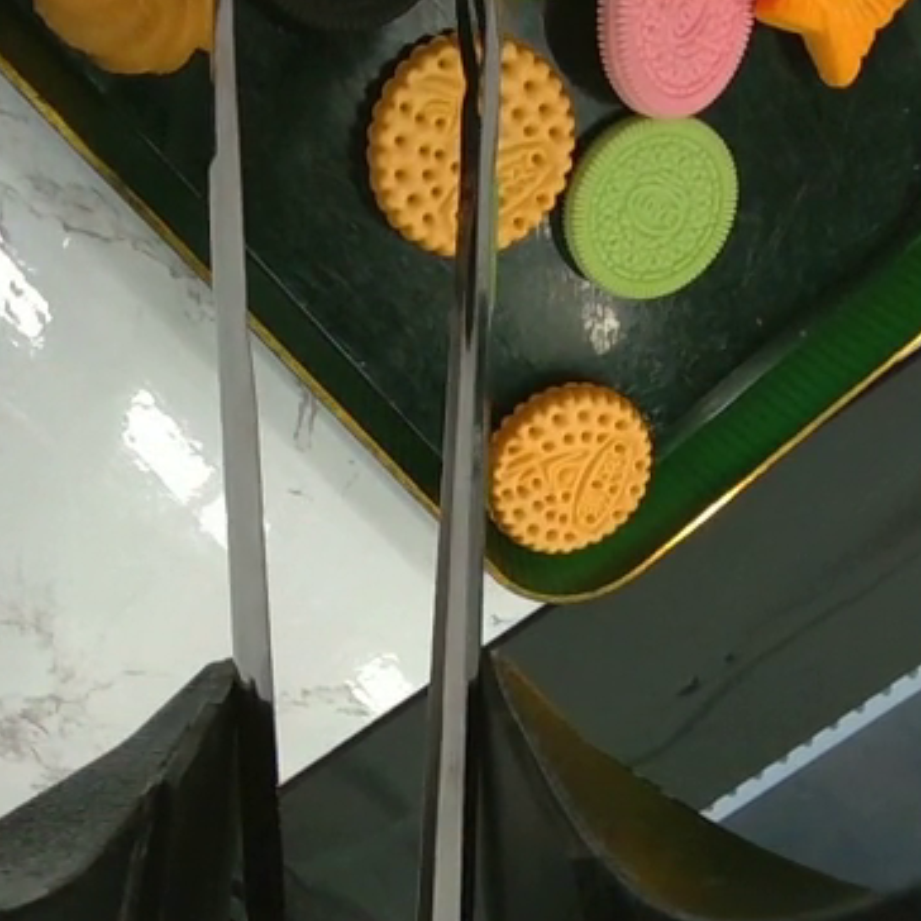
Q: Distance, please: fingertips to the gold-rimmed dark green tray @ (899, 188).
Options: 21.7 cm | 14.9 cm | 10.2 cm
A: 21.7 cm
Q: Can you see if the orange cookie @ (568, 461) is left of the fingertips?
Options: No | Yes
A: No
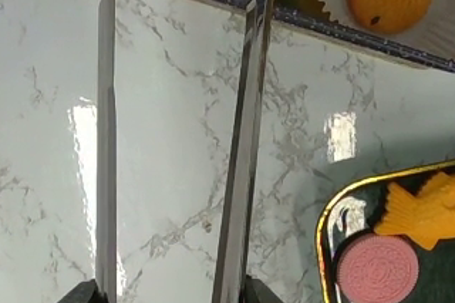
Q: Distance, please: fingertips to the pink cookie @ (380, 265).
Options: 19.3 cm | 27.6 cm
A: 19.3 cm
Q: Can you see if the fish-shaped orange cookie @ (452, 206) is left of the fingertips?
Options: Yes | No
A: No
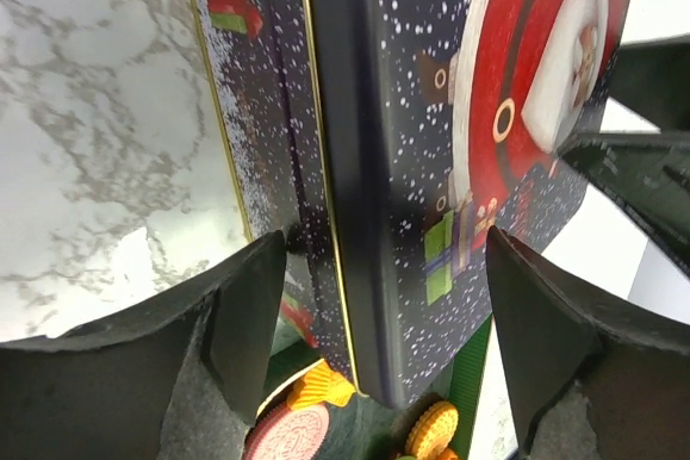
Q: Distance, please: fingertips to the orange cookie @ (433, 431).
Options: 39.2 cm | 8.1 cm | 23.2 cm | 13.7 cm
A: 23.2 cm
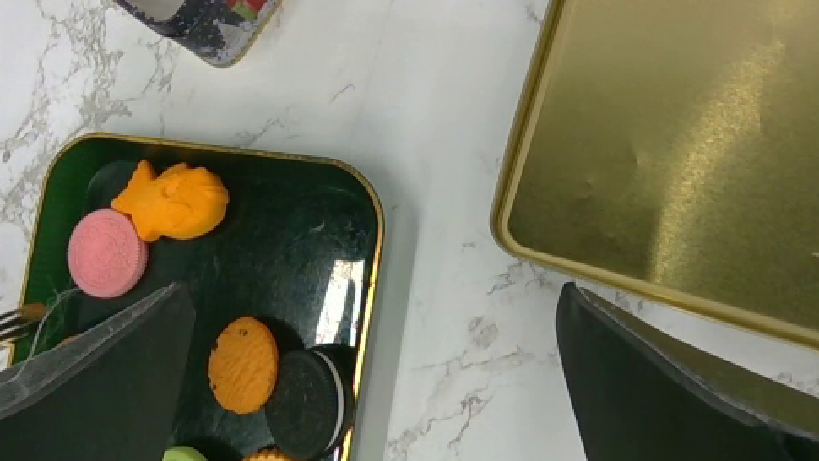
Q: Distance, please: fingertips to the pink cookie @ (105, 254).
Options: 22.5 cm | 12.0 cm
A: 22.5 cm
